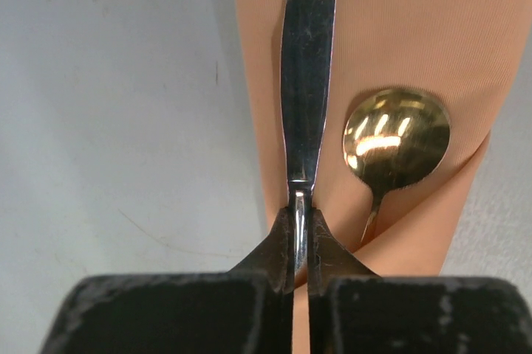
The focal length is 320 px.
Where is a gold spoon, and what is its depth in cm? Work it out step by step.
Location: (397, 133)
Opposite edges: (346, 124), (412, 184)
Size in pixels = √((412 - 346)² + (184 - 124)²) = 89 px
Actual size ≈ 3.7 cm
Distance = focal length · actual size / size in pixels = 320 · 3.7 / 89 = 13.3 cm
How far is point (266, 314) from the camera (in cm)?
3.9
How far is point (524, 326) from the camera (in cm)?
3.1
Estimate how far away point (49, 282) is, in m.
0.236
